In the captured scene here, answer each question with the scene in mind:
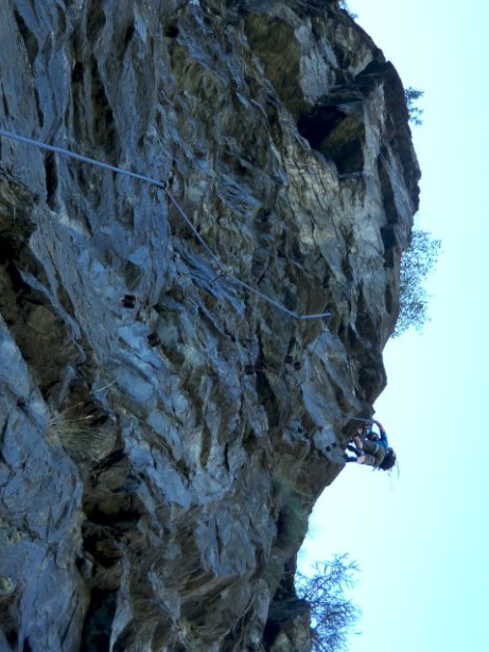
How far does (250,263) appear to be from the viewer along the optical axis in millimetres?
12441

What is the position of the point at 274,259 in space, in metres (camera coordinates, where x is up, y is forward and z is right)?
(0.95, 12.99, 0.42)

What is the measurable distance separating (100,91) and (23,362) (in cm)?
368

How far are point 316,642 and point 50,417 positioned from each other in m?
9.97

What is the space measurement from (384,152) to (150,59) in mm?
8422

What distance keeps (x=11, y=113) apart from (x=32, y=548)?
134 inches

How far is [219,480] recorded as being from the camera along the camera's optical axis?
10.2m

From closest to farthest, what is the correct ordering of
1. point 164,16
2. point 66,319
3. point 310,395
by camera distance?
point 66,319
point 164,16
point 310,395

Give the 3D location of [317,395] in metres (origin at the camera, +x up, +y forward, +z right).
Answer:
(-1.08, 14.21, 1.13)

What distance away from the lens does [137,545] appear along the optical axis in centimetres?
830

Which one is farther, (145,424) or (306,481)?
(306,481)

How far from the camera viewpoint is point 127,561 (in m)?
8.18

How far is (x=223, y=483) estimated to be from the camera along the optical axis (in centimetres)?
1026

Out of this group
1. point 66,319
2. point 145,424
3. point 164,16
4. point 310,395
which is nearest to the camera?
point 66,319

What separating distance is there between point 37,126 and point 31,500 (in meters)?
3.30

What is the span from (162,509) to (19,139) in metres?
3.75

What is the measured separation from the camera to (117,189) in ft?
31.3

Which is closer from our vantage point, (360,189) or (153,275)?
(153,275)

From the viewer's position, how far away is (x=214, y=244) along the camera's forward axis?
11.9 metres

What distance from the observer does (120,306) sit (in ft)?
30.1

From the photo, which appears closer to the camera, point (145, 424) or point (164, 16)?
point (145, 424)

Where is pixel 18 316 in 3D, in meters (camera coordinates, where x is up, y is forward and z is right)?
(0.08, 7.10, -1.72)

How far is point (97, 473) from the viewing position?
812 centimetres
